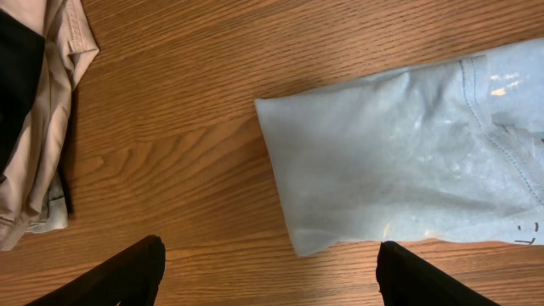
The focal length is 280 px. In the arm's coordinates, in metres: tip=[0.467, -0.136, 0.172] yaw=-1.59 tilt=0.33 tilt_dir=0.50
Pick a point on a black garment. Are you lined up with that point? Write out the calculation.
Black garment: pixel (21, 42)
Where the gripper would land: (303, 159)
Offset right in the image ~ -0.236 m
Offset up in the image ~ 0.101 m
Image right, in the arm's axes = (cos(yaw), sin(yaw)) = (cos(-1.59), sin(-1.59)) = (-0.019, -1.000)
Image up, in the arm's axes = (-sin(yaw), cos(yaw)) = (1.000, -0.019)
Move = offset right * image right + offset up * image up = -0.236 * (-0.019, -1.000) + 0.101 * (1.000, -0.019) = (0.105, 0.234) m
New position = tip + move = (0.467, -0.136) + (0.105, 0.234) = (0.572, 0.098) m
Distance to move = sqrt(0.105**2 + 0.234**2) = 0.256 m
Lined up (within 0.02 m)? 0.256 >= 0.02, so no
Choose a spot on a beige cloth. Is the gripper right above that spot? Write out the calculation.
Beige cloth: pixel (53, 17)
Where the gripper would land: (303, 159)
Offset right in the image ~ -0.237 m
Offset up in the image ~ 0.131 m
Image right, in the arm's axes = (cos(yaw), sin(yaw)) = (cos(-1.59), sin(-1.59)) = (-0.019, -1.000)
Image up, in the arm's axes = (-sin(yaw), cos(yaw)) = (1.000, -0.019)
Move = offset right * image right + offset up * image up = -0.237 * (-0.019, -1.000) + 0.131 * (1.000, -0.019) = (0.136, 0.235) m
New position = tip + move = (0.467, -0.136) + (0.136, 0.235) = (0.603, 0.099) m
Distance to move = sqrt(0.136**2 + 0.235**2) = 0.272 m
Lined up (within 0.02 m)? 0.272 >= 0.02, so no
